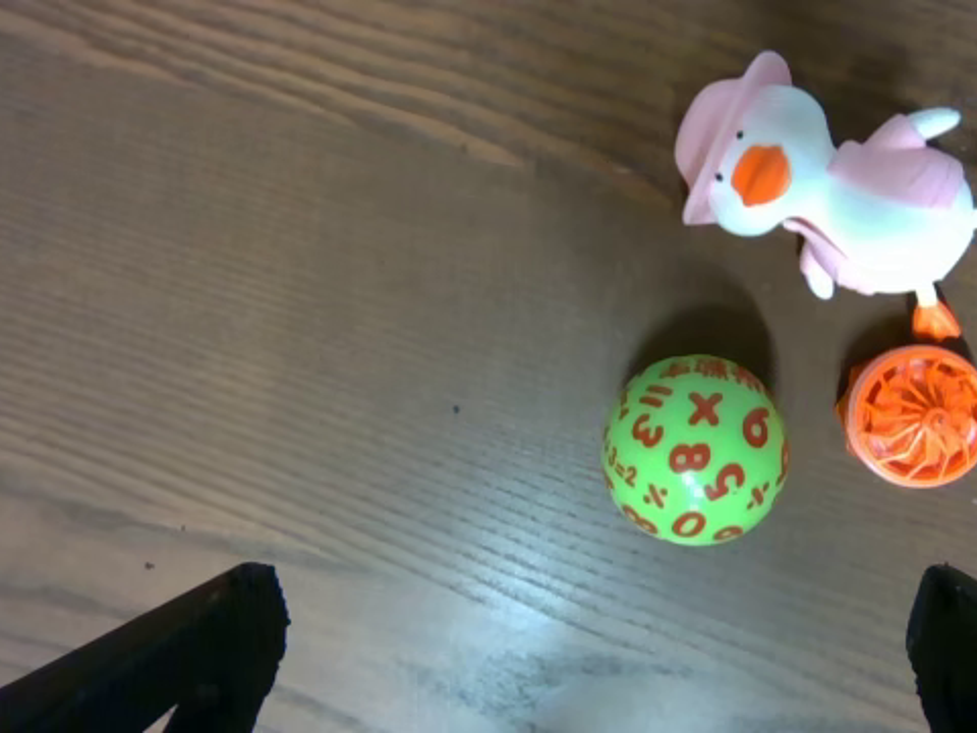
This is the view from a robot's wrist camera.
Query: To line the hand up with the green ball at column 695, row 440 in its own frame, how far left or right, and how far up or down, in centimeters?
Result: Right by 3.5cm, down by 3.9cm
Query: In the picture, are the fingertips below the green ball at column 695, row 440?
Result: Yes
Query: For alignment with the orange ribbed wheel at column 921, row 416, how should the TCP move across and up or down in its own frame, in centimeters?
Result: Right by 12.1cm, down by 4.7cm
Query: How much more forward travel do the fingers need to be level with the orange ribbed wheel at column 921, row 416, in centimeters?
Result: 13.4cm
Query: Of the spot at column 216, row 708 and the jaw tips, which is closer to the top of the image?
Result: The jaw tips
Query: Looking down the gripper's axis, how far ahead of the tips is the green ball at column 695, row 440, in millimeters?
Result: 104mm
